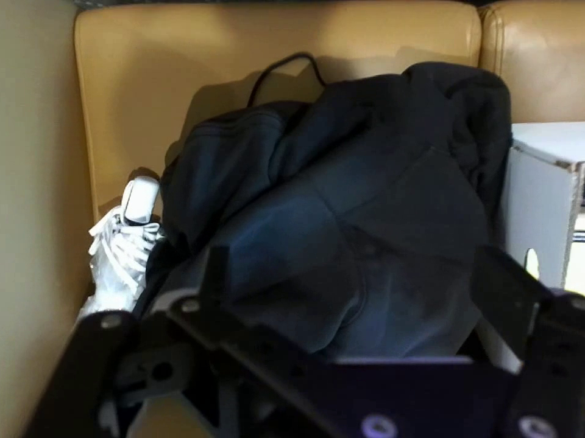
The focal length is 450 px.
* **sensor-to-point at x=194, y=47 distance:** 24in
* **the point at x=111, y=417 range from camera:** 3in
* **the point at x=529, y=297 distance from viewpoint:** 5in
